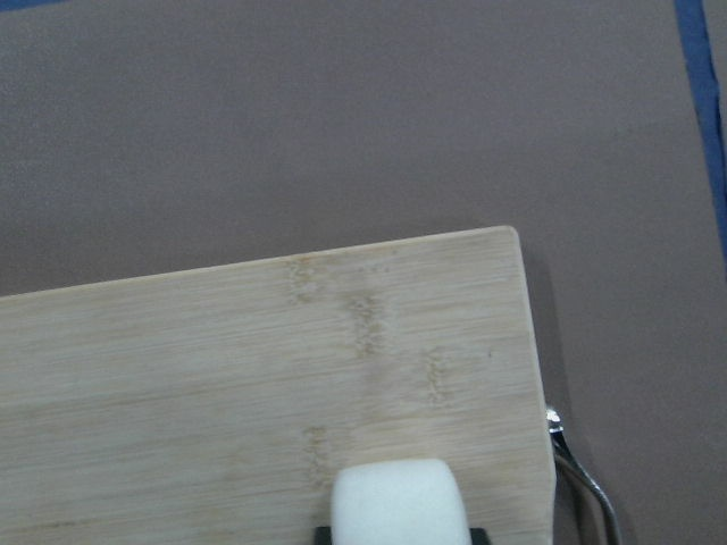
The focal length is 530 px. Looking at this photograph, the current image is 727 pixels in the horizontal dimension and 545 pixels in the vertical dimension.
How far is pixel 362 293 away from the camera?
0.162m

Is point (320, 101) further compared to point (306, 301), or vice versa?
point (320, 101)

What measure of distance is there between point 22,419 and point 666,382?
0.210 metres

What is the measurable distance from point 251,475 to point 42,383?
7.1 cm

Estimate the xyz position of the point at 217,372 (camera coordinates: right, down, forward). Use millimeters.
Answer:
(-45, 30, 162)

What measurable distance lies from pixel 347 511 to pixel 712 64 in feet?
0.634

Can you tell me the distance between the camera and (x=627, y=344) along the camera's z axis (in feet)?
0.593

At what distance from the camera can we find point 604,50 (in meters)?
0.186

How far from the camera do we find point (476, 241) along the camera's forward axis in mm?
163

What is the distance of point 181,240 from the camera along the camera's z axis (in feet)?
0.600

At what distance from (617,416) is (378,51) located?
0.151 m

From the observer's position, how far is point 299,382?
16.1 cm

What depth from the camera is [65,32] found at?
0.616ft

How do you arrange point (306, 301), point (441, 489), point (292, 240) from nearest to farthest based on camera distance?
point (441, 489) < point (306, 301) < point (292, 240)

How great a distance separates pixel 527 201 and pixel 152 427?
14.3cm

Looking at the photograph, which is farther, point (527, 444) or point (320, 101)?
point (320, 101)

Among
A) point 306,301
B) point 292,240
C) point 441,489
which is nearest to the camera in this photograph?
point 441,489

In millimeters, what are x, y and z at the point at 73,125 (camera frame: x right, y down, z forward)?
(-103, -53, 186)

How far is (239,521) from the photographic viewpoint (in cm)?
15.9

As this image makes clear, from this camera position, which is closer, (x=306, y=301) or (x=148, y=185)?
(x=306, y=301)

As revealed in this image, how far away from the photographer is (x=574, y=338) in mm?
181

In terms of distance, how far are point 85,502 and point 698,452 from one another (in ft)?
0.655

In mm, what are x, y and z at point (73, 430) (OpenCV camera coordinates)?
(-89, 48, 162)
